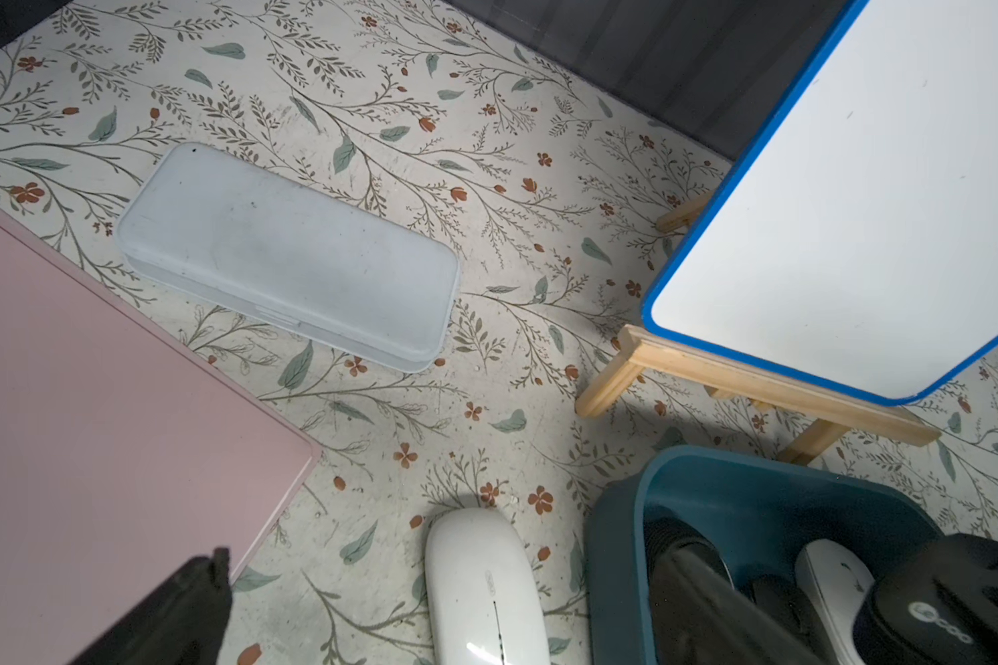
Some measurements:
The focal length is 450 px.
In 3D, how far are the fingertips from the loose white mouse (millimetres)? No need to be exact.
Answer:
About 161 mm straight-line.
